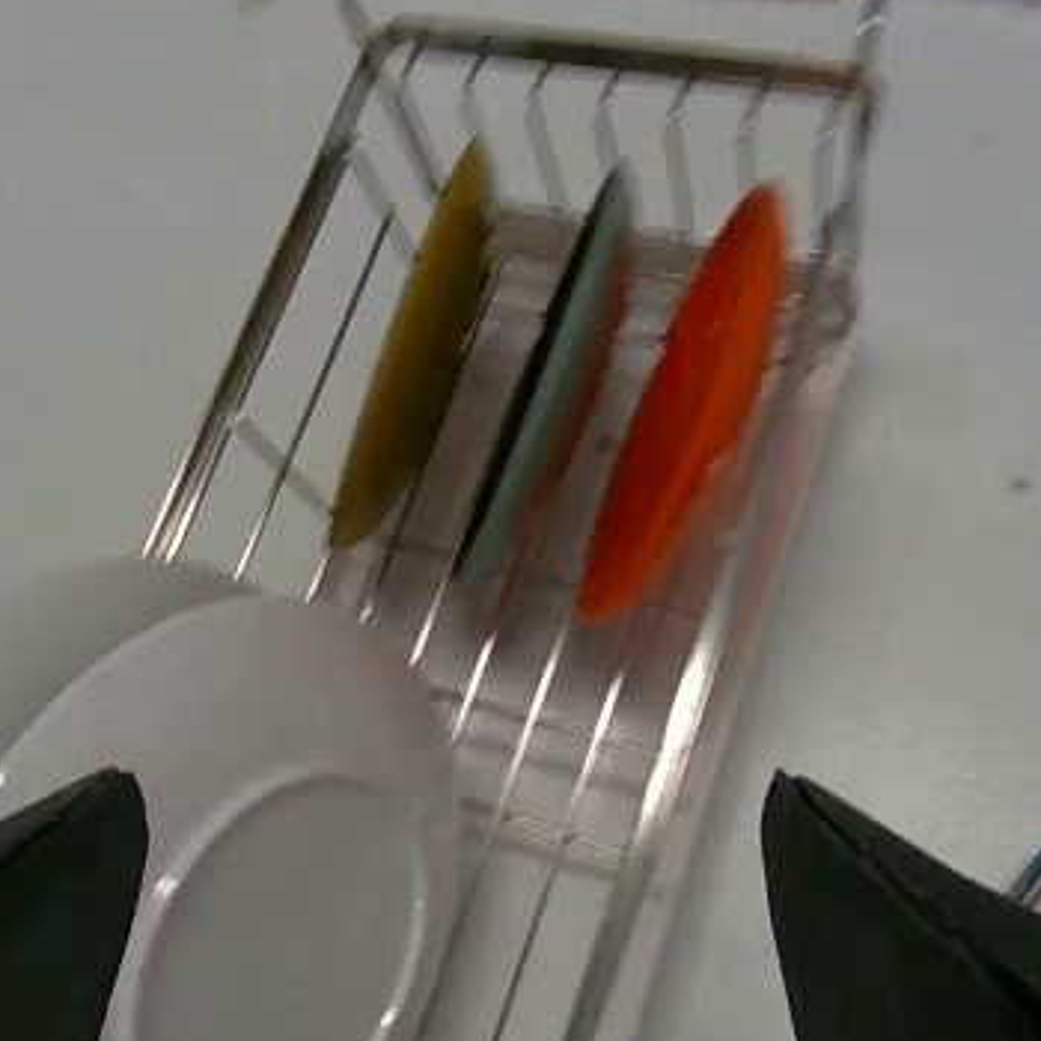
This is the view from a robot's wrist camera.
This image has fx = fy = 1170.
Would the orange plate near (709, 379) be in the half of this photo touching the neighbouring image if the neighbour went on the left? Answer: no
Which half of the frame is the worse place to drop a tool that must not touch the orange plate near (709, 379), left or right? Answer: right
